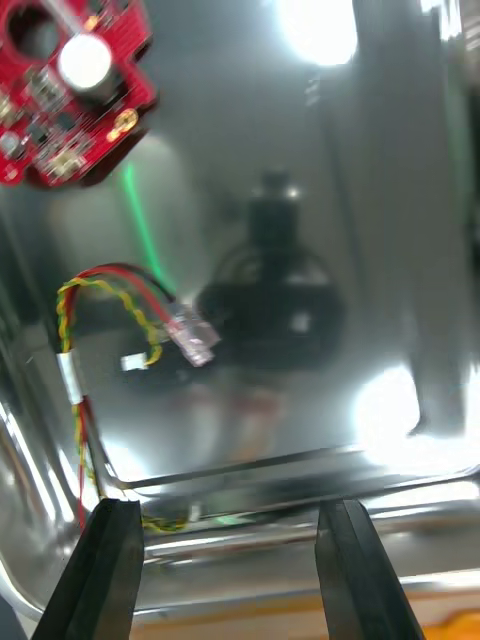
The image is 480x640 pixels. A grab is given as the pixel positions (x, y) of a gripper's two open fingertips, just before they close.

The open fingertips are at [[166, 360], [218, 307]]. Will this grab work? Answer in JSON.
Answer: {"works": true}

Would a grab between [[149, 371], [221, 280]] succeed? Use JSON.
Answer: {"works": true}

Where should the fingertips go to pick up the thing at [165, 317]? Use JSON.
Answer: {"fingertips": [[159, 349], [207, 302]]}

